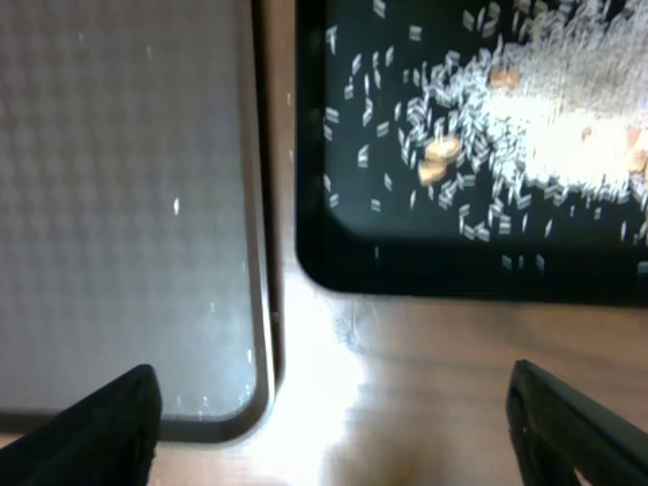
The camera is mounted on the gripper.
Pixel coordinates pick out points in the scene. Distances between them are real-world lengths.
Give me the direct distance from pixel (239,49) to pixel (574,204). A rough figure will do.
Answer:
roughly 20 cm
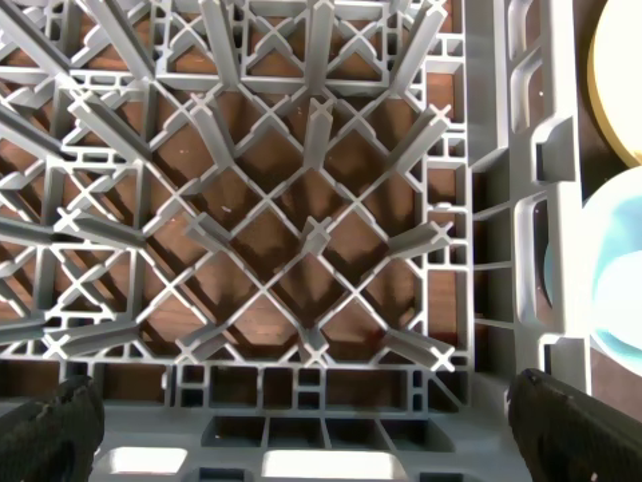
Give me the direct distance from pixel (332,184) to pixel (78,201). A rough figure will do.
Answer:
roughly 16 cm
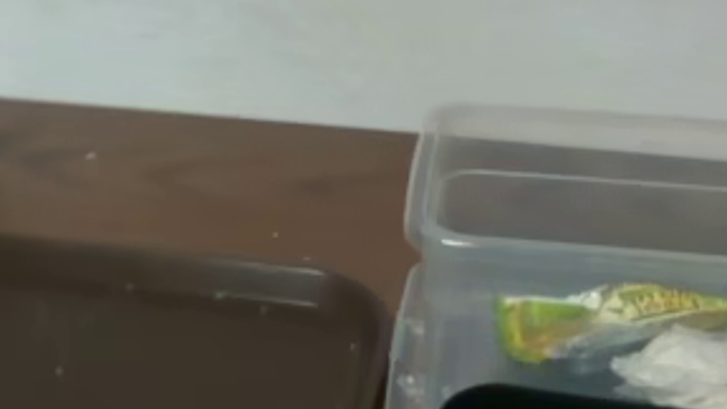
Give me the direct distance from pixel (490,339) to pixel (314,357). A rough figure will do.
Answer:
roughly 9 cm
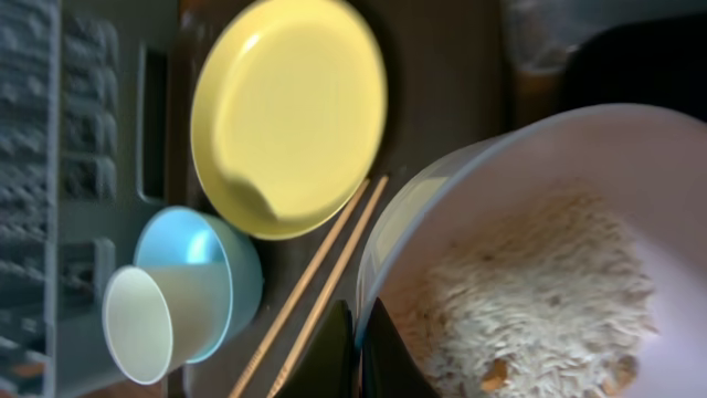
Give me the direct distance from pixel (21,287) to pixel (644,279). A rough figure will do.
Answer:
roughly 64 cm
